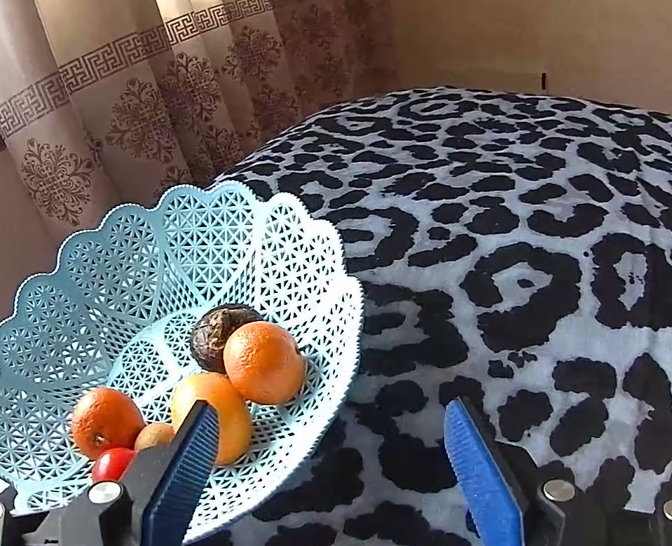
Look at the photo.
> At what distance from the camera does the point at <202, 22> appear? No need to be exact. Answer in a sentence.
The point at <202, 22> is at a depth of 29 inches.
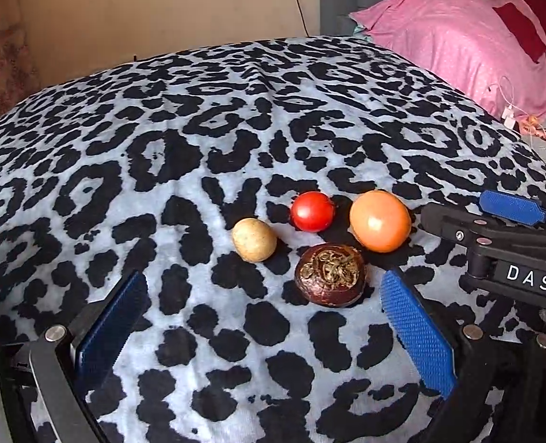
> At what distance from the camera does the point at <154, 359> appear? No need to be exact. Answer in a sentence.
The point at <154, 359> is at a depth of 5 inches.
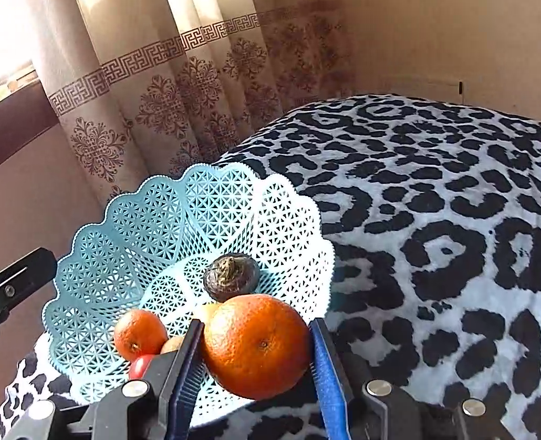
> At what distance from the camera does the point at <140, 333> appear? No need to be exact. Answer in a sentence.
The point at <140, 333> is at a depth of 8 inches.
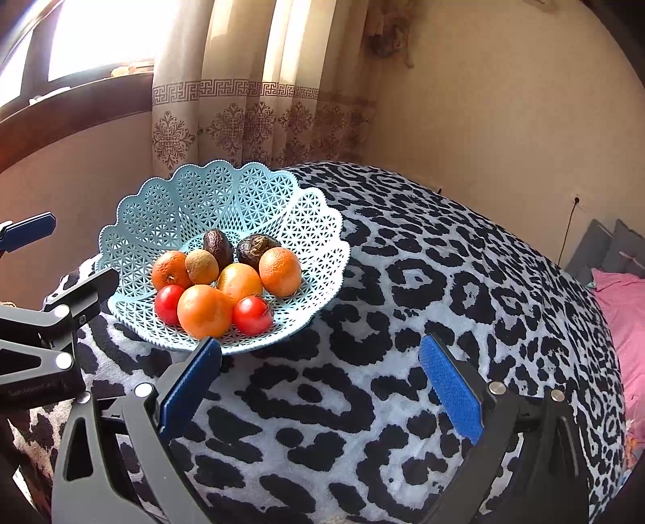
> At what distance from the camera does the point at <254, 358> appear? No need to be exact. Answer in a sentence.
The point at <254, 358> is at a depth of 7 inches.
